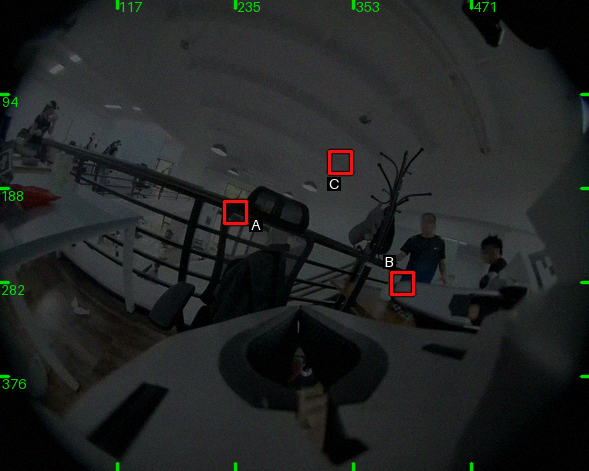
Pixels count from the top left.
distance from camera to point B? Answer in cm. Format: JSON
{"answer_cm": 12}

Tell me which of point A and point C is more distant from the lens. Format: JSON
{"answer": "point C"}

